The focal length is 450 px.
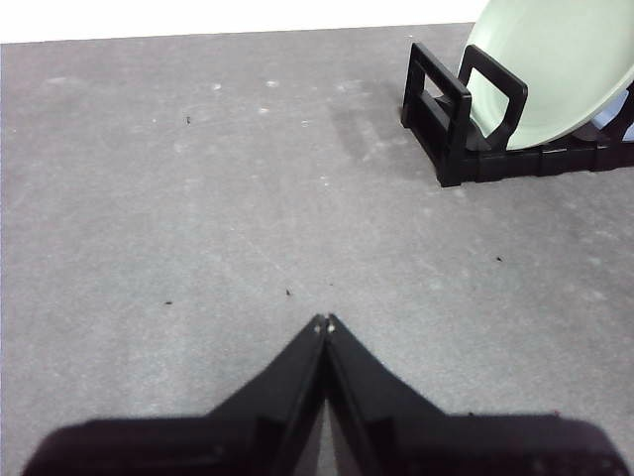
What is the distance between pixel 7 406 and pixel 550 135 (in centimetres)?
38.5

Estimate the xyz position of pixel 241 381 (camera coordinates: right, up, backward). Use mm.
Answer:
(-43, -73, -231)

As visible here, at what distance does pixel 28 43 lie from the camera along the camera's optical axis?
0.60 meters

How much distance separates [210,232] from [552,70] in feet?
1.00

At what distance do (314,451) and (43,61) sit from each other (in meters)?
0.62

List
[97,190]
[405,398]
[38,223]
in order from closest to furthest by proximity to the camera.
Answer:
[405,398], [38,223], [97,190]

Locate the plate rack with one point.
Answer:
(451,110)

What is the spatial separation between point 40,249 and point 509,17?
0.44 m

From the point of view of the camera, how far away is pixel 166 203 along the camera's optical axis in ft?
1.12

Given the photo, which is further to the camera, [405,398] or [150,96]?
[150,96]

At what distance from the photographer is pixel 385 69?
21.96 inches

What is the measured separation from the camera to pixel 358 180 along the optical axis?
0.37 m

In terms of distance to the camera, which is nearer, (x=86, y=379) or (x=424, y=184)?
(x=86, y=379)

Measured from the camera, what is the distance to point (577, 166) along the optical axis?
38.5 centimetres

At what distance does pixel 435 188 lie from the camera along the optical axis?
0.37 m

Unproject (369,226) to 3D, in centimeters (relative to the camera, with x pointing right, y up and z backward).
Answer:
(3.2, 0.9, -32.8)

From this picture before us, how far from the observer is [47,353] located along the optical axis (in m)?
0.24

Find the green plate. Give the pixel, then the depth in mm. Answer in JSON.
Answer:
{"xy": [560, 69], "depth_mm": 368}

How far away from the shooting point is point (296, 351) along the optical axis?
0.10m
